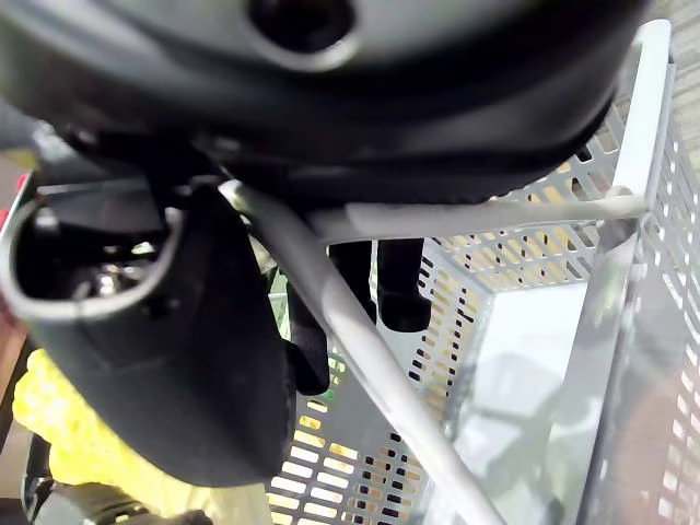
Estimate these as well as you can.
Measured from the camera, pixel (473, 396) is 322 mm away.
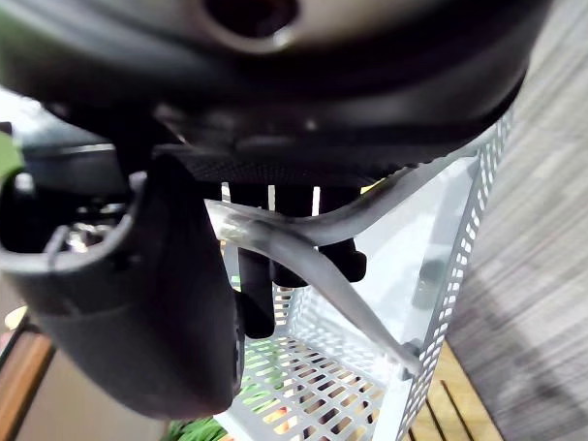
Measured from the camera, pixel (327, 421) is 225 mm away.
